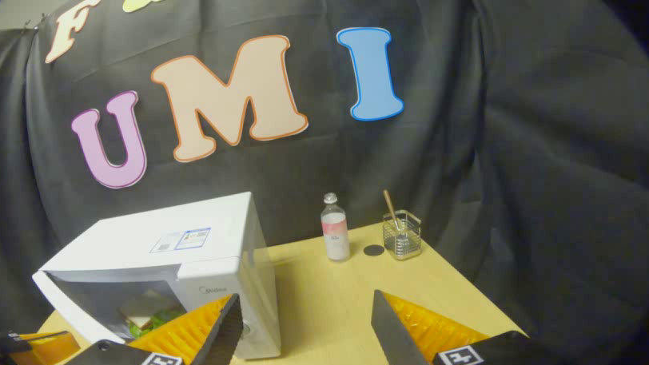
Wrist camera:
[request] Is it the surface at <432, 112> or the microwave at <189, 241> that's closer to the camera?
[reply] microwave at <189, 241>
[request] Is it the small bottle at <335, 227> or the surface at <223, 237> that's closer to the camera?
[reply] surface at <223, 237>
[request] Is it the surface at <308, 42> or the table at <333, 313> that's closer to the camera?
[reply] table at <333, 313>
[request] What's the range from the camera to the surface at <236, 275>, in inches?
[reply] 10
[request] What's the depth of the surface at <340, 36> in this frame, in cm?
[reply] 57
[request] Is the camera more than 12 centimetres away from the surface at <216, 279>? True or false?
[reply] true
